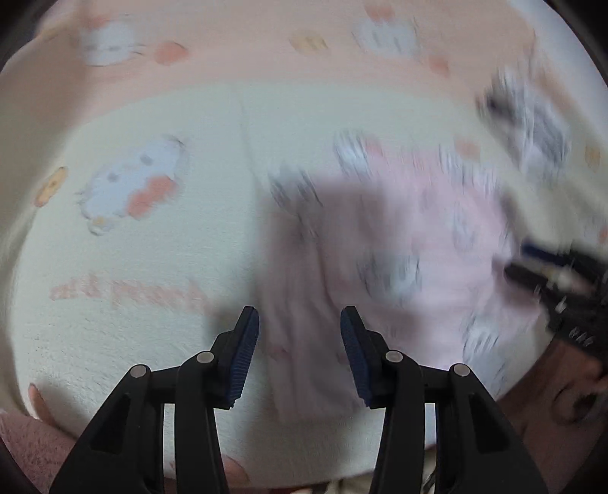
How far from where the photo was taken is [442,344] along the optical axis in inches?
5.05

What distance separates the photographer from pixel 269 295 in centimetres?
13.6

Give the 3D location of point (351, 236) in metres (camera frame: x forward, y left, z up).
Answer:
(0.153, -0.034, 0.012)

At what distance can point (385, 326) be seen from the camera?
0.133 m

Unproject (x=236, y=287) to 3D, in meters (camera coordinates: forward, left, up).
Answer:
(0.137, 0.038, -0.019)

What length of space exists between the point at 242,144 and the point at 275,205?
7.3 cm

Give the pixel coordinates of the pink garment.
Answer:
(399,243)

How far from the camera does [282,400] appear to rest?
0.377ft

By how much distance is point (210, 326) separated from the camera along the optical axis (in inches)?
4.97

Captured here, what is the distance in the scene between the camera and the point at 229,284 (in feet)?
0.450

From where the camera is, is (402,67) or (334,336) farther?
(402,67)

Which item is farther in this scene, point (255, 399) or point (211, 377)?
point (255, 399)

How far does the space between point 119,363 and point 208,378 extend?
0.348 feet

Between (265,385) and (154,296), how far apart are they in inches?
3.53

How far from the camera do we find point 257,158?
17.6cm

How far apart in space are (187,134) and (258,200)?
0.383 feet

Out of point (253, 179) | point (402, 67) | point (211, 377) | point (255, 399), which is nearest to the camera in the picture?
point (211, 377)

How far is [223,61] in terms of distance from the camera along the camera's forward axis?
0.261m
